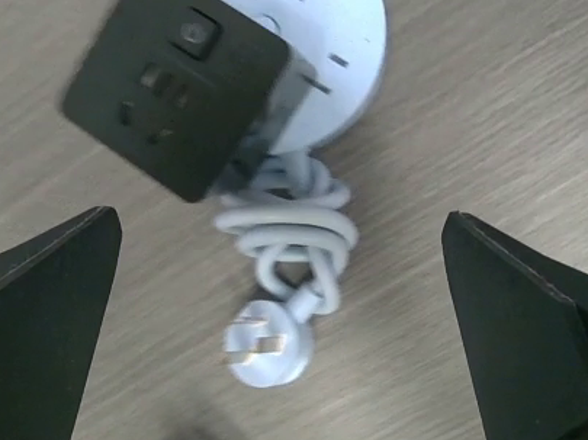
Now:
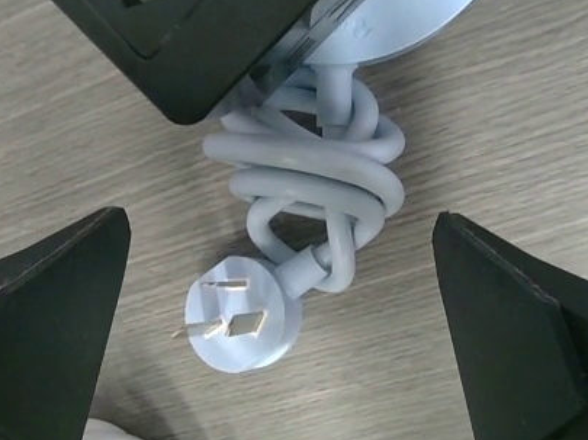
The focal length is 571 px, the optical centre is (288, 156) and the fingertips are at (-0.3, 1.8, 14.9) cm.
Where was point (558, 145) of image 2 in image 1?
[465, 174]
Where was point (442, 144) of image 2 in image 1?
[386, 189]
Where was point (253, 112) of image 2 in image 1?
[243, 193]
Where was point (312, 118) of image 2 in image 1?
[286, 190]
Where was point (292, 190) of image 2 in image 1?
[280, 238]
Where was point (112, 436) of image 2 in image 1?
out of view
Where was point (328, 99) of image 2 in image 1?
[294, 174]
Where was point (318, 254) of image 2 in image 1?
[312, 287]
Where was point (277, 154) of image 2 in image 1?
[263, 215]
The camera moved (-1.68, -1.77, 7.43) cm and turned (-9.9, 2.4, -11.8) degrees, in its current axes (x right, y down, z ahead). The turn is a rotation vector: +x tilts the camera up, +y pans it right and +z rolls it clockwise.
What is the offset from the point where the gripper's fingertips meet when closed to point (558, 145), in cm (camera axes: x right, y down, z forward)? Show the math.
Match in image 1: (465, 174)
Lens distortion: small
With the camera's turn undone = (465, 174) rotated by (9.9, -2.4, 11.8) degrees = (443, 109)
Disparity in x = 443 − 558 = -115 px
Pixels from centre = 443 − 288 = 155 px
Depth = (focal length × move right − pixels from centre × move ahead) / disparity = (571 × (-1.68) − 155 × 7.43) / (-115) = (-959.28 − 1151.65) / (-115) = -2110.93 / (-115) = 18.4 cm
Right of the camera = (x − centre x) × depth / focal length = (558 − 288) × 18.4 / 571 = 8.7 cm
Down from the camera = (y − centre y) × depth / focal length = (145 − 156) × 18.4 / 571 = -0.4 cm
Offset = (right, down, depth) − fingertips = (8.7, -0.4, 18.4) − (-0.3, 1.8, 14.9) = (9.0, -2.2, 3.5) cm
If I closed now, would that point be between the fingertips? no
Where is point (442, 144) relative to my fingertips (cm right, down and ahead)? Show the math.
Match in image 1: (386, 189)
Lens distortion: small
With the camera's turn undone = (386, 189) rotated by (9.9, -2.4, 11.8) degrees = (363, 108)
Disparity in x = 363 − 442 = -79 px
Pixels from centre = 363 − 288 = 75 px
Depth = (focal length × move right − pixels from centre × move ahead) / disparity = (571 × (-1.68) − 75 × 7.43) / (-79) = (-959.28 − 557.25) / (-79) = -1516.53 / (-79) = 19.2 cm
Right of the camera = (x − centre x) × depth / focal length = (442 − 288) × 19.2 / 571 = 5.2 cm
Down from the camera = (y − centre y) × depth / focal length = (144 − 156) × 19.2 / 571 = -0.4 cm
Offset = (right, down, depth) − fingertips = (5.2, -0.4, 19.2) − (-0.3, 1.8, 14.9) = (5.5, -2.2, 4.3) cm
If I closed now, would that point be between the fingertips? no
